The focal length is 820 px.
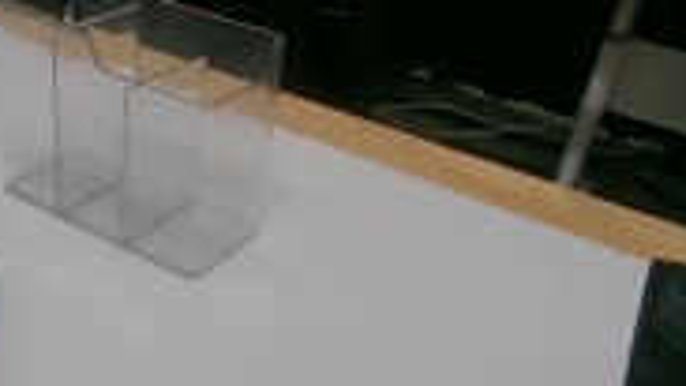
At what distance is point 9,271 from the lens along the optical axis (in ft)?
1.14

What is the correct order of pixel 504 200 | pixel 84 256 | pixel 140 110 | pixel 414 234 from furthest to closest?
pixel 504 200
pixel 414 234
pixel 84 256
pixel 140 110

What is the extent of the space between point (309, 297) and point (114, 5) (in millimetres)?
172

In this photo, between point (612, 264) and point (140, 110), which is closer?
point (140, 110)

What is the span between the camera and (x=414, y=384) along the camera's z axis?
331 millimetres

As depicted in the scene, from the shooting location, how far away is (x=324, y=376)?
324 millimetres

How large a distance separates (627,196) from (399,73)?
0.72 metres

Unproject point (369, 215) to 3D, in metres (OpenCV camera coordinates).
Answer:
(0.013, 0.013, 0.445)

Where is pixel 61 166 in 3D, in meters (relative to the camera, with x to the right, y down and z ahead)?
(-0.134, -0.013, 0.377)

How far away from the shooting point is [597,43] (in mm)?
2190

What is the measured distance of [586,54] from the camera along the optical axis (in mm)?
2214

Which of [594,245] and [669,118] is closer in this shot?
[594,245]

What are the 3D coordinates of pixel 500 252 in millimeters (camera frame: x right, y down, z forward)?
(79, 32, 433)

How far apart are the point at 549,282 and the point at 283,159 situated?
16.8 cm

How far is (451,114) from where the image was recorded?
224.7 cm

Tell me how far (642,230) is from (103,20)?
34.5cm

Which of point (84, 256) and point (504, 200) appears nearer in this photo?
point (84, 256)

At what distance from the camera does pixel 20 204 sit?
400mm

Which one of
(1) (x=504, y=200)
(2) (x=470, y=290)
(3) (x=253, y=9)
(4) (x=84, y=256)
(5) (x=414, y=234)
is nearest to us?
(4) (x=84, y=256)

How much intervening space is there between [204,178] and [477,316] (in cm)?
14.0

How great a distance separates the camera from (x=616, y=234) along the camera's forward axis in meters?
0.51

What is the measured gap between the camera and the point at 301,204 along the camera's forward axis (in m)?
0.45

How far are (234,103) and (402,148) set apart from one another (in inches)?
10.11
